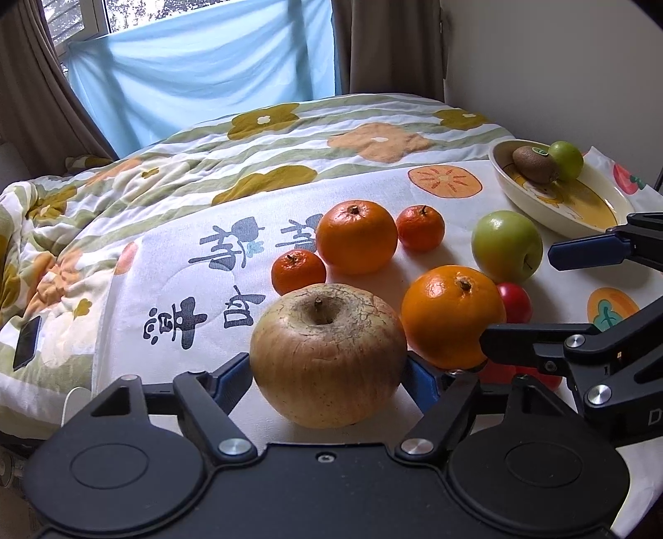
In this photo, which edge of the green fruit at (x=507, y=246) faces toward the large brownish apple at (x=330, y=347): right or left? -> left
Which direction, right or left, in the image should the large brownish apple at (x=330, y=347) be carried to place it onto the green fruit at (x=507, y=246)? -> right
To make 'the green fruit at (x=507, y=246) is ___ the camera than the large brownish apple at (x=330, y=347)' true, which would you put in the blank, farther from or closer to? -> farther from
Using top-left origin pixel coordinates, which of the green fruit at (x=507, y=246) or the large brownish apple at (x=330, y=347) has the minimum vertical coordinate? -> the green fruit
If a sonar at the camera pinged, whose echo would come back last, the large brownish apple at (x=330, y=347) or the green fruit at (x=507, y=246)? -> the green fruit
